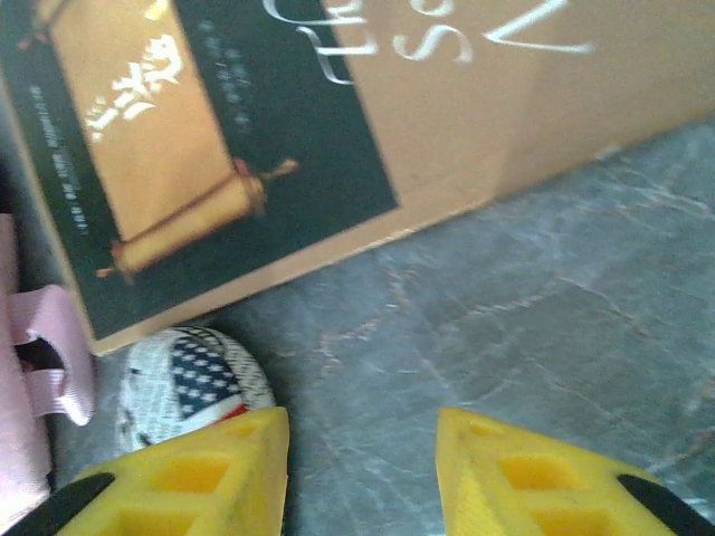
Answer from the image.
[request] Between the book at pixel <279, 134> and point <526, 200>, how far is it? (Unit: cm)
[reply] About 6.1 cm apart.
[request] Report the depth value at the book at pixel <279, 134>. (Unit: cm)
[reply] I'd estimate 10.9 cm.
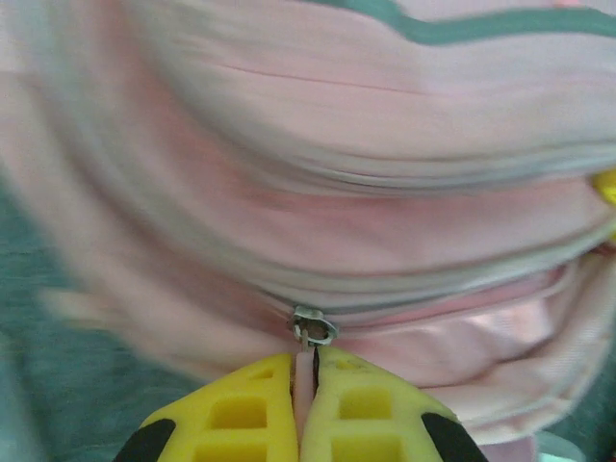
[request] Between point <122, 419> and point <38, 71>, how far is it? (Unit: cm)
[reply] About 13.7 cm apart.
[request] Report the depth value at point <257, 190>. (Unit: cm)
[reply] I'd estimate 14.2 cm.
